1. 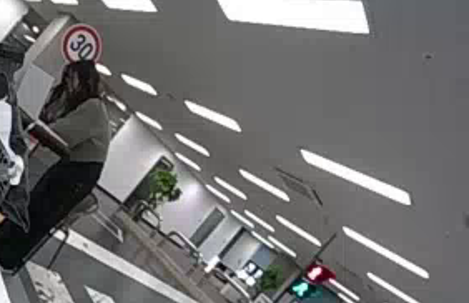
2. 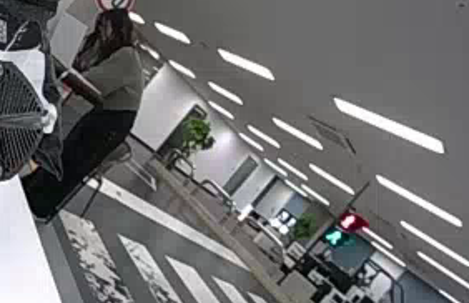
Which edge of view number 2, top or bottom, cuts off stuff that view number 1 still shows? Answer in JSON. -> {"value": "top"}
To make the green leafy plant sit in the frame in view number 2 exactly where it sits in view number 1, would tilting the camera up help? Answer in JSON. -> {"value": "yes"}
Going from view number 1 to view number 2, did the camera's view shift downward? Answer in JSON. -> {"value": "yes"}
